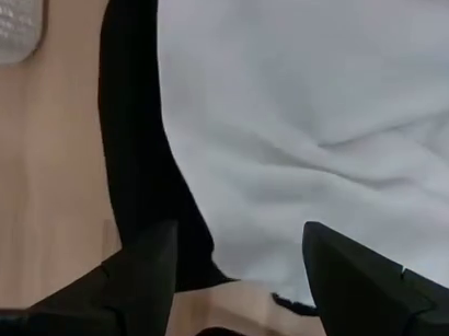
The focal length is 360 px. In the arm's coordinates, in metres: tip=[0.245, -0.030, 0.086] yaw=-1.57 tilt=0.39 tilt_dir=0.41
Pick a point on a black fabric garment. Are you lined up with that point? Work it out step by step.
Black fabric garment: at (148, 189)
Spot straight below the gripper: (246, 232)
Offset right in the image ≈ -0.044 m
Offset up in the image ≈ 0.016 m
Image right, in the arm's axes = (cos(yaw), sin(yaw)) = (cos(-1.57), sin(-1.57)) = (0.001, -1.000)
Image up, in the arm's axes = (-sin(yaw), cos(yaw)) = (1.000, 0.001)
Move = offset right × image right + offset up × image up = -0.044 × (0.001, -1.000) + 0.016 × (1.000, 0.001) = (0.016, 0.044) m
Target = tip + move = (0.245, -0.030) + (0.016, 0.044) = (0.261, 0.014) m
Length of the move = √(0.016² + 0.044²) = 0.047 m
Lined up (within 0.02 m)? 0.047 ≥ 0.02, so no
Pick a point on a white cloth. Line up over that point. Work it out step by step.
White cloth: at (360, 91)
Spot straight below the gripper: (246, 232)
Offset right in the image ≈ 0.043 m
Offset up in the image ≈ 0.053 m
Image right, in the arm's axes = (cos(yaw), sin(yaw)) = (cos(-1.57), sin(-1.57)) = (0.001, -1.000)
Image up, in the arm's axes = (-sin(yaw), cos(yaw)) = (1.000, 0.001)
Move = offset right × image right + offset up × image up = 0.043 × (0.001, -1.000) + 0.053 × (1.000, 0.001) = (0.053, -0.043) m
Target = tip + move = (0.245, -0.030) + (0.053, -0.043) = (0.298, -0.073) m
Length of the move = √(0.053² + (-0.043)²) = 0.068 m
Lined up to begin with (within 0.02 m)? 0.068 ≥ 0.02, so no
